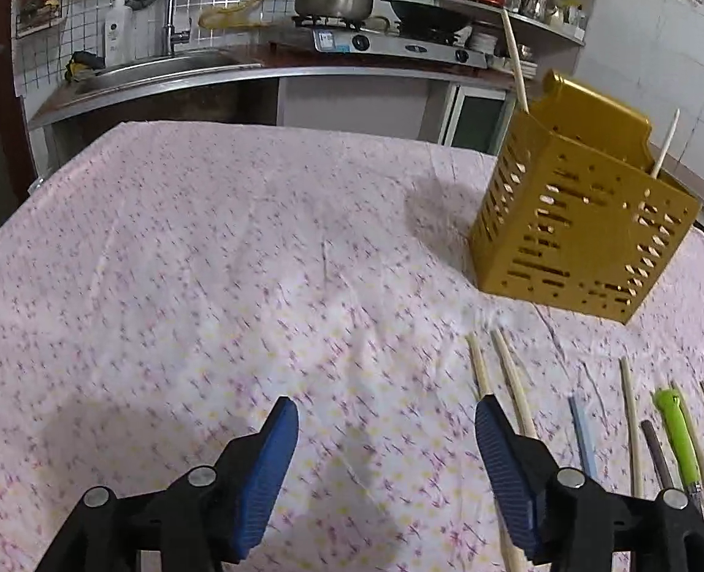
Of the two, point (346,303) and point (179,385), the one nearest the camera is point (179,385).
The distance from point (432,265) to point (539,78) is 76.5 inches.
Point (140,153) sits 14.6 inches from the camera.
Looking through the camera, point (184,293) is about 9.0 inches away.
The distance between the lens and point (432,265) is 11.0 inches.
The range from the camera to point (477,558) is 5.2 inches.
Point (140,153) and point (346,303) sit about 12.7 inches from each other.
